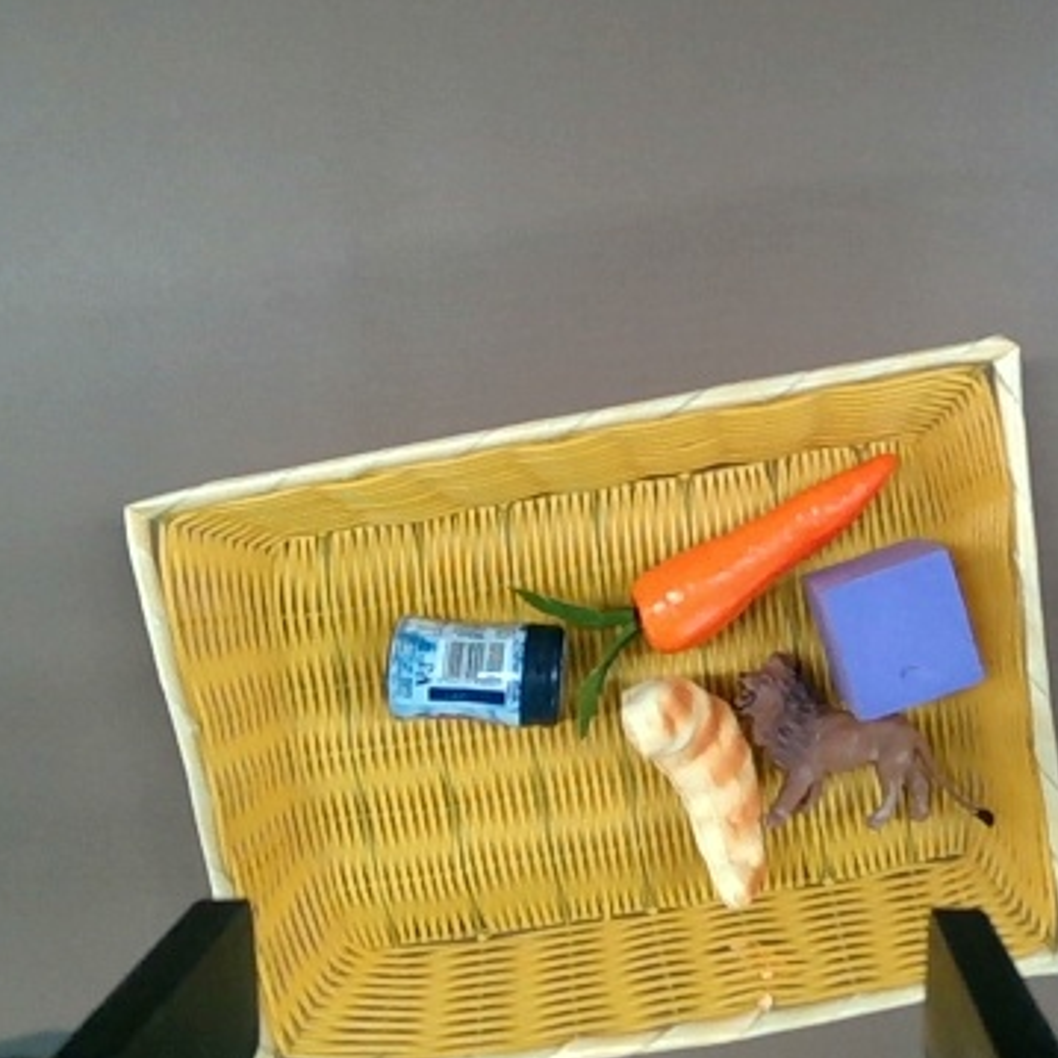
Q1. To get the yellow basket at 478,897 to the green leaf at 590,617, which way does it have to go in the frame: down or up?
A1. up

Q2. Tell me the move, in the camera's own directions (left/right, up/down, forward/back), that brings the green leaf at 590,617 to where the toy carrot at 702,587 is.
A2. 0.052 metres to the right, 0.015 metres up and 0.017 metres back

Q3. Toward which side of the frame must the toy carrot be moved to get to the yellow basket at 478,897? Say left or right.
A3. left

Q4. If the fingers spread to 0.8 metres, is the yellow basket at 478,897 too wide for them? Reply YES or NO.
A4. NO

